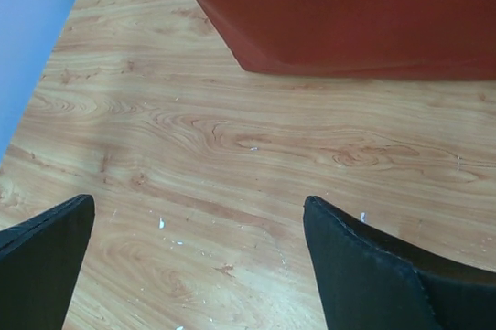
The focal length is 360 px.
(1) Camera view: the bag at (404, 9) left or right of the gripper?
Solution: Easy: right.
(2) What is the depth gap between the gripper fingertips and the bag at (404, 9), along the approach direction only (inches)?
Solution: 7 inches from the fingertips.
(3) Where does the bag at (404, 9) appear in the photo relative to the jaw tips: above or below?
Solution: In the photo, the bag at (404, 9) is above the jaw tips.
